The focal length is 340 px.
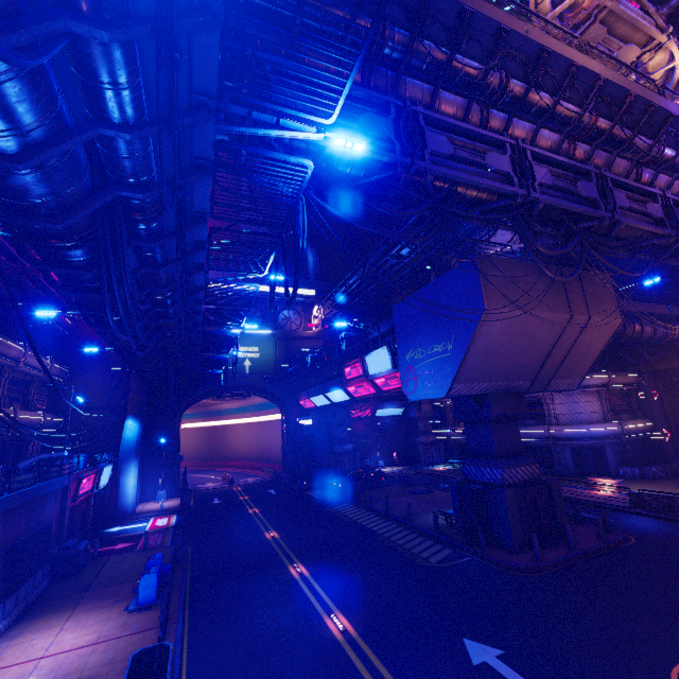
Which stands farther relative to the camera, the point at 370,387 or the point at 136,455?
the point at 136,455

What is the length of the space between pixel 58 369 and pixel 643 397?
55820 millimetres

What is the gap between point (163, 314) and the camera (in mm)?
13758

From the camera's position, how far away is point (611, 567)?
14195 millimetres

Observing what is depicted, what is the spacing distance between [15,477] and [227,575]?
32.6 ft

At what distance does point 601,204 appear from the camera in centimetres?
1423

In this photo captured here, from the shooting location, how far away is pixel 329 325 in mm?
51188

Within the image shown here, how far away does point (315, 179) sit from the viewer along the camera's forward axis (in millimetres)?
11289

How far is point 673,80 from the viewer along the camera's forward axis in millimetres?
19031

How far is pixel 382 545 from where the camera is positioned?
18438mm

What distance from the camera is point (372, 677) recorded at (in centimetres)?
907

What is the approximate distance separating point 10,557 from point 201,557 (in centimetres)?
846

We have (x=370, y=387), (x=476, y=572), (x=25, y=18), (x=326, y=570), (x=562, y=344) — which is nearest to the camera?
(x=25, y=18)

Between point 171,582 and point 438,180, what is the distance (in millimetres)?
19221

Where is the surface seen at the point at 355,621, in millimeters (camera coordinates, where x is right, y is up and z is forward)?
(566, -9690, 11680)

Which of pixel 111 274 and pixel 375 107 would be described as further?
pixel 375 107

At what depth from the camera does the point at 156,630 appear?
1162cm

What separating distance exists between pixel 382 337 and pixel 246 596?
17.2 m

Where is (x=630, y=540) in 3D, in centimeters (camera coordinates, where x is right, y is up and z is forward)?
(1437, -992, 1675)

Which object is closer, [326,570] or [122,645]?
[122,645]

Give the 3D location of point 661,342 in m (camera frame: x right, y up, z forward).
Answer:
(23.06, -0.19, 24.31)

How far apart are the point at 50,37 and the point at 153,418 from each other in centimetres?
3911

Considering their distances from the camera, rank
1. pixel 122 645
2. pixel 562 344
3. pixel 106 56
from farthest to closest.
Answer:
pixel 562 344 → pixel 122 645 → pixel 106 56
